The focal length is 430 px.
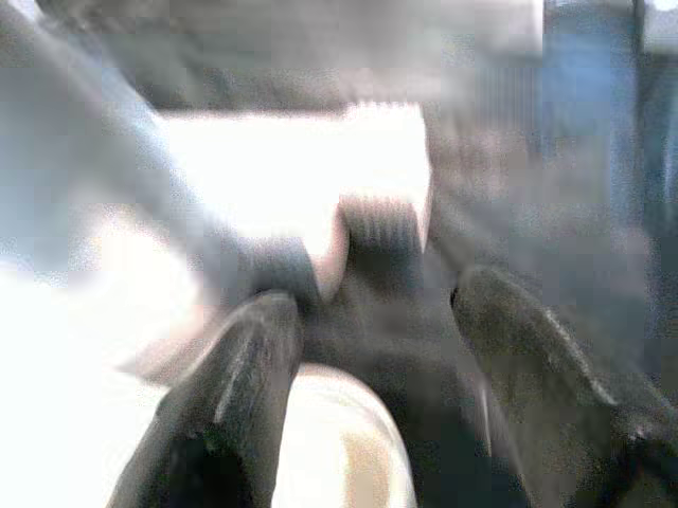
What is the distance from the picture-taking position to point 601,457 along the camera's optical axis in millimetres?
57

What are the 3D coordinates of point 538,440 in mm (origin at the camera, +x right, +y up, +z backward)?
(31, -30, -69)

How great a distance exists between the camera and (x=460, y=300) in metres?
0.102

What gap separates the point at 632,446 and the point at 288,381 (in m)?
0.059

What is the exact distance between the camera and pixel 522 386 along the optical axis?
0.074 metres

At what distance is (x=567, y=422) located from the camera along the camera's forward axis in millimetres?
63

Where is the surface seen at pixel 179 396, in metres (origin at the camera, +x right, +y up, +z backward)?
(-0.025, -0.021, -0.063)

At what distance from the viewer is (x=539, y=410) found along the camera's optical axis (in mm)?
69

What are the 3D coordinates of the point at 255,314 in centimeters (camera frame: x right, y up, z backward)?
(-1.8, -1.2, -8.3)

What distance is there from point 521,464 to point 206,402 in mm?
53

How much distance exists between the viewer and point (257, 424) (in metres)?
0.068

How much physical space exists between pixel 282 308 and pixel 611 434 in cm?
6.0

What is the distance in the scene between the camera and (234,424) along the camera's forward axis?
0.062 metres

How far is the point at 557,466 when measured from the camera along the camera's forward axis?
0.212 feet

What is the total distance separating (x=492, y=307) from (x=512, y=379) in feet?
0.047

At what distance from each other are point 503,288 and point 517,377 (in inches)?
0.69

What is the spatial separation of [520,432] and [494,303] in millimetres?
24

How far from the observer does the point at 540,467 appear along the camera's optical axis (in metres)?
0.068
